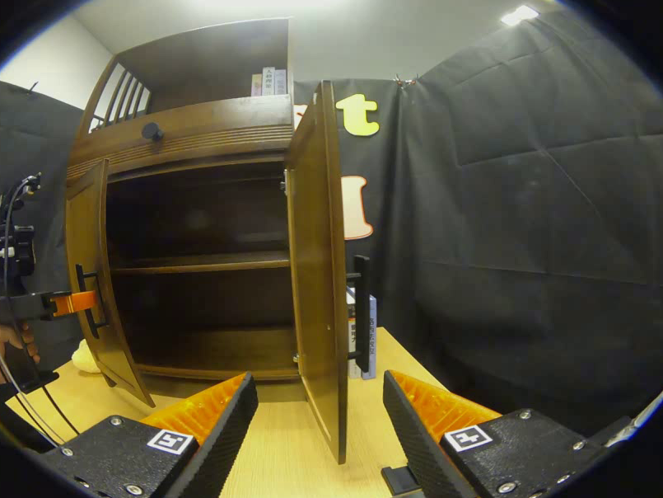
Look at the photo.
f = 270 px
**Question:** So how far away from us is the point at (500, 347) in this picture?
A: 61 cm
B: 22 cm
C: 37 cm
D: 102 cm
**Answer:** A

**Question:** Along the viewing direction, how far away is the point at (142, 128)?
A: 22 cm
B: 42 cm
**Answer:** B

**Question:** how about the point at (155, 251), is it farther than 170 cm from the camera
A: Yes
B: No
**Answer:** B

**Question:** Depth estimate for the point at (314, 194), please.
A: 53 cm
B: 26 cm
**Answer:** B

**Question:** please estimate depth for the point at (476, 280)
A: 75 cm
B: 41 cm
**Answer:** A

